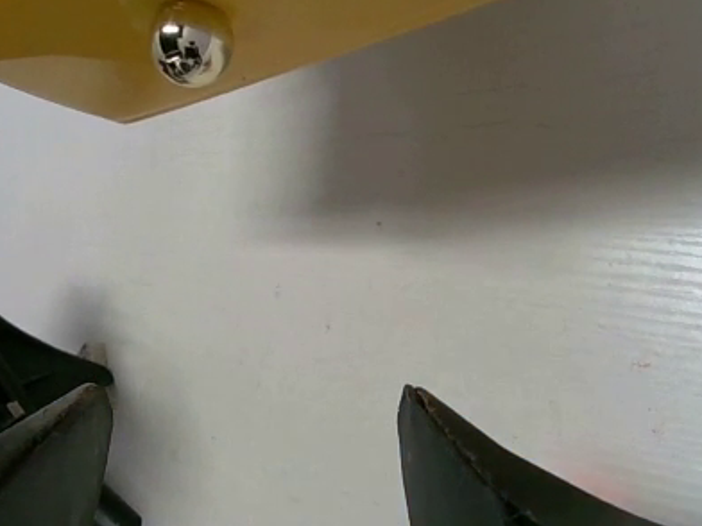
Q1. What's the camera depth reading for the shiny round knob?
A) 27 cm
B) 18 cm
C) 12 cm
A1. B)

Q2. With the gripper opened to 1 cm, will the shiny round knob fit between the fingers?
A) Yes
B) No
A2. B)

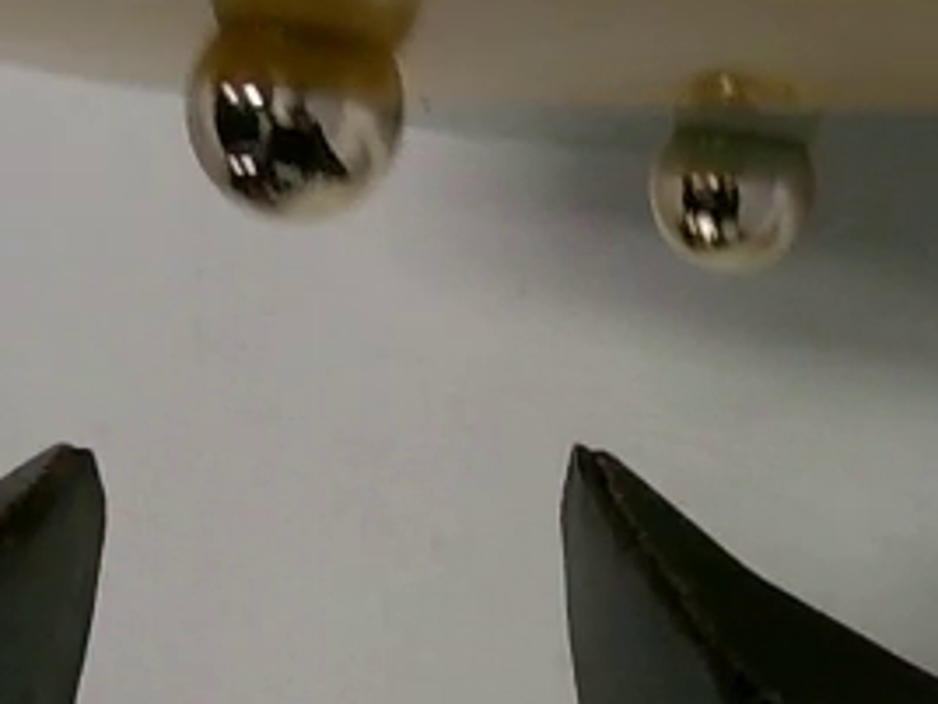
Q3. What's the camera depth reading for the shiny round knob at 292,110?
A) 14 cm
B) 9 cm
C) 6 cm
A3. A)

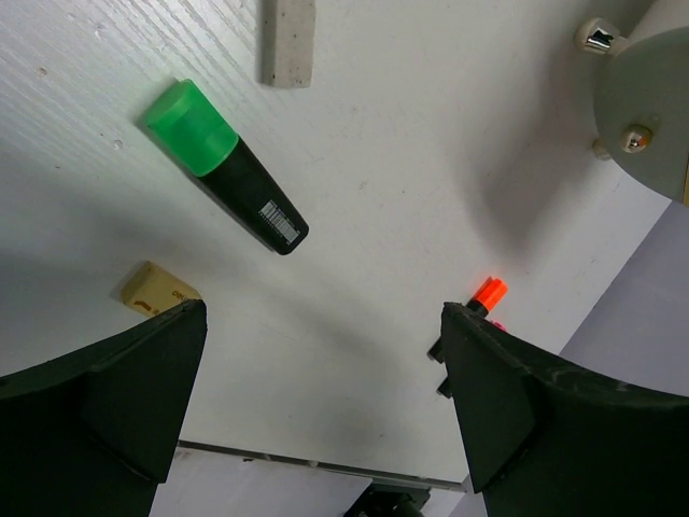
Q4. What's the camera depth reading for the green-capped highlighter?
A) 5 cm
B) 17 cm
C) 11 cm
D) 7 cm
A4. B)

